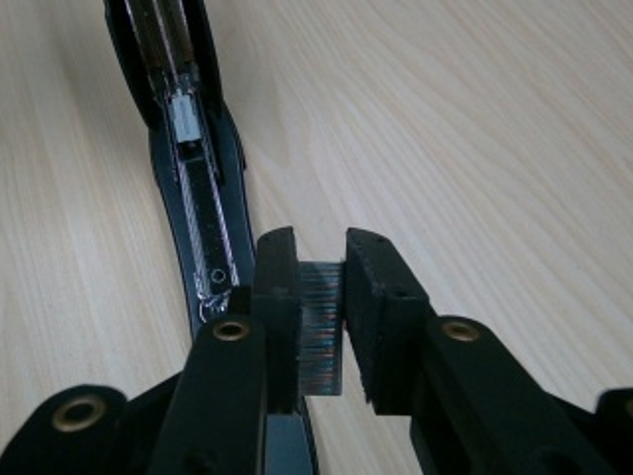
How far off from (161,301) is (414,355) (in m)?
0.177

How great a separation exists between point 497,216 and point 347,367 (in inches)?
4.87

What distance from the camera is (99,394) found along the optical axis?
5.9 cm

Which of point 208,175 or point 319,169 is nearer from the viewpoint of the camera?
point 208,175

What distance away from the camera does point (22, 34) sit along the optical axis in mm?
290

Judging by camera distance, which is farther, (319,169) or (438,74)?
(438,74)

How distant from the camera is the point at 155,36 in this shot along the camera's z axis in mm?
209

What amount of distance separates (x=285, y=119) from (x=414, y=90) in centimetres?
8.8

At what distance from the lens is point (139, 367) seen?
0.210 metres

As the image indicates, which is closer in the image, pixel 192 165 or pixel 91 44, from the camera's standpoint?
pixel 192 165

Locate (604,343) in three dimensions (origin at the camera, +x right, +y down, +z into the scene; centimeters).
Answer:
(14.7, 5.4, 23.2)

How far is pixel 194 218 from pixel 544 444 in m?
0.179

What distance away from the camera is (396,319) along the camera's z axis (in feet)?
0.252

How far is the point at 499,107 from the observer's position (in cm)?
28.8

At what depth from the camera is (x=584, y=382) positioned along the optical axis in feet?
0.732

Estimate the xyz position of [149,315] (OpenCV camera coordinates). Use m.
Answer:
(-0.088, 0.041, 0.220)

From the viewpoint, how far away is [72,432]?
0.171 ft
